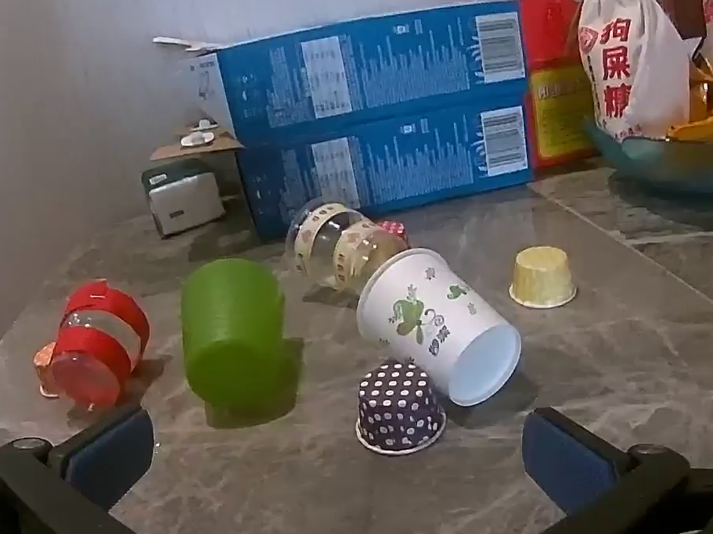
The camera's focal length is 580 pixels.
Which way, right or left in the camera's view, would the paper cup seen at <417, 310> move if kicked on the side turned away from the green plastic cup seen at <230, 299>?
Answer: left
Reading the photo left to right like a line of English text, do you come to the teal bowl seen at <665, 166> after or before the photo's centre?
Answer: after
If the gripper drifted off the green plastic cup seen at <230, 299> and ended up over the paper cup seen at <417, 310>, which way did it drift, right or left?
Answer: right
